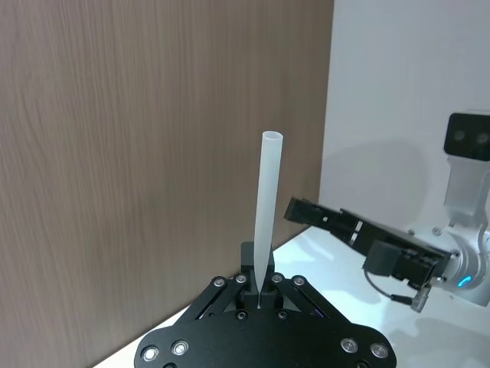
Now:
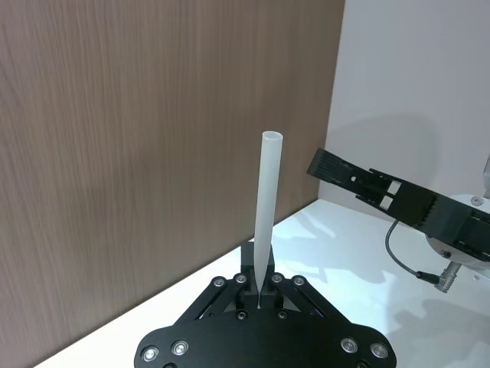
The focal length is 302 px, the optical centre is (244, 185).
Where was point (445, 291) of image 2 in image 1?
[419, 311]
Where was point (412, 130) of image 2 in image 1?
[400, 156]
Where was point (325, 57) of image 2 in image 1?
[315, 91]
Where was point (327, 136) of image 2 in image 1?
[322, 163]
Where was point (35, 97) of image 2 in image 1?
[60, 155]
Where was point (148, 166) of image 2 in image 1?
[155, 204]
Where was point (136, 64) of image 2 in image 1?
[143, 117]
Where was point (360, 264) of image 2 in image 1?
[357, 285]
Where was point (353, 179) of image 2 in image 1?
[325, 219]
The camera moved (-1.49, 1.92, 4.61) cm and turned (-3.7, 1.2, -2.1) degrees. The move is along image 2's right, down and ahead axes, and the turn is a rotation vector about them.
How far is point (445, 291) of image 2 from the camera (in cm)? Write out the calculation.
Match in image 1: (419, 311)
Lens distortion: small
Without the rotation = (419, 311) rotated by (3.7, -1.2, 2.1) degrees = (402, 293)
Parallax in x = 402 - 445 = -43 px
Pixels from centre = 402 - 244 = 158 px
Depth = (focal length * move right - pixels from centre * move ahead) / parallax = (302 * (-1.49) - 158 * 4.61) / (-43) = (-449.98 - 728.38) / (-43) = -1178.36 / (-43) = 27.4 cm
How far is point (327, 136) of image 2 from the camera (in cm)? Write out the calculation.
Match in image 1: (322, 163)
Lens distortion: small
Without the rotation = (322, 163) rotated by (3.7, -1.2, 2.1) degrees = (317, 146)
Parallax in x = 317 - 327 = -10 px
Pixels from centre = 317 - 244 = 73 px
Depth = (focal length * move right - pixels from centre * move ahead) / parallax = (302 * (-1.49) - 73 * 4.61) / (-10) = (-449.98 - 336.53) / (-10) = -786.51 / (-10) = 78.7 cm
